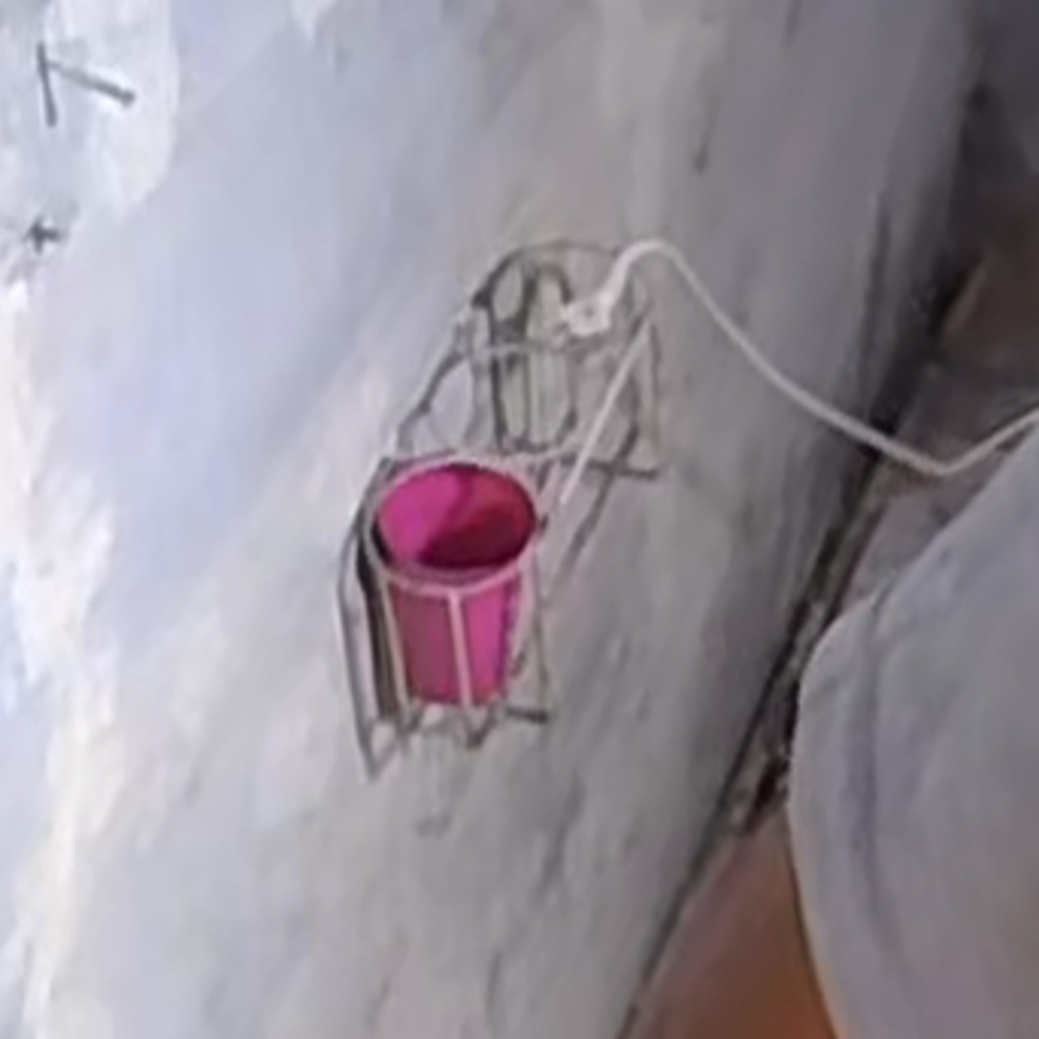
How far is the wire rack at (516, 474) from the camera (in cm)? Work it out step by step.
Endpoints: (600, 246), (371, 777)
Physical size ≈ 30.5 cm
Size in pixels = √((600 - 371)² + (777 - 246)²) = 578 px
Focal length ≈ 2370 px
Distance = focal length · physical size / size in pixels = 2370 · 30.5 / 578 = 125.1 cm
